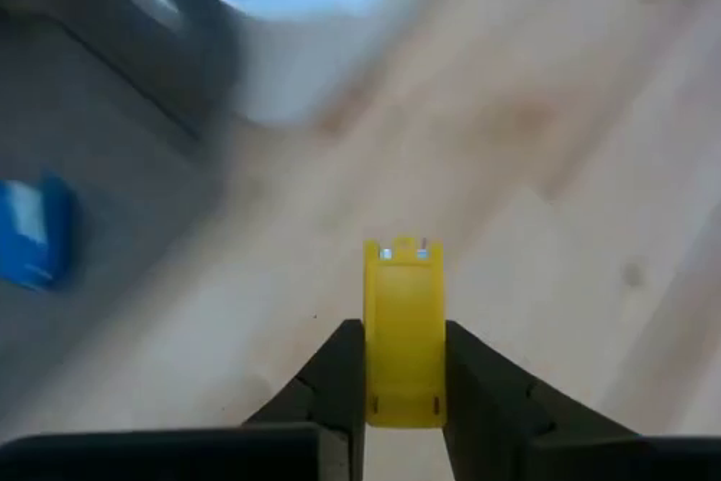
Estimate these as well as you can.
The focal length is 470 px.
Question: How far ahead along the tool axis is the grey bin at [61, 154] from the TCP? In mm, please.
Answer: 89 mm along the approach axis.

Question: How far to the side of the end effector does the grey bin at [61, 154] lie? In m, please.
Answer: It comes to 0.131 m left.

